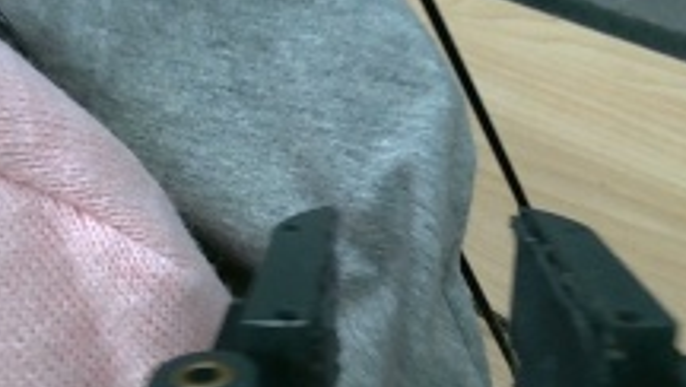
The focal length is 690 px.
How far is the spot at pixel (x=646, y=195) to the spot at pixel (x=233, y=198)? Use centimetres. 22.3 cm.
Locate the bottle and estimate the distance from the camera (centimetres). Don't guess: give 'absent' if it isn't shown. absent
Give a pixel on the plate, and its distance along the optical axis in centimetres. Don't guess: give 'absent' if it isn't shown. absent
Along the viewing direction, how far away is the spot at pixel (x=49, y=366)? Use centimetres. 10.1 cm.
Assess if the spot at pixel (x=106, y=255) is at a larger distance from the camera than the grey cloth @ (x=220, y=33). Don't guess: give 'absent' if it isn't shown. Nope.
